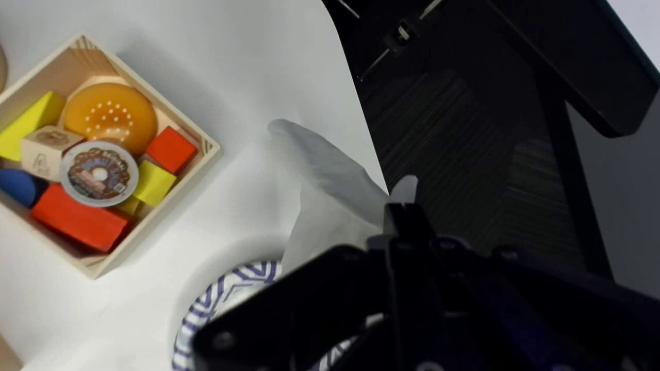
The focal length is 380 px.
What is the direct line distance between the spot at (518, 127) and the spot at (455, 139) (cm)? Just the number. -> 27.6
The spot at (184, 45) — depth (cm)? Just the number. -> 35.7
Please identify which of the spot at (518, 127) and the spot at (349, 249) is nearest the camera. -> spot at (349, 249)
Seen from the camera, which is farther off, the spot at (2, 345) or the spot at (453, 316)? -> spot at (2, 345)
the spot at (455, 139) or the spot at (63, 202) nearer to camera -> spot at (63, 202)
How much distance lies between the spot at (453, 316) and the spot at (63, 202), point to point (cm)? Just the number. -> 29.1
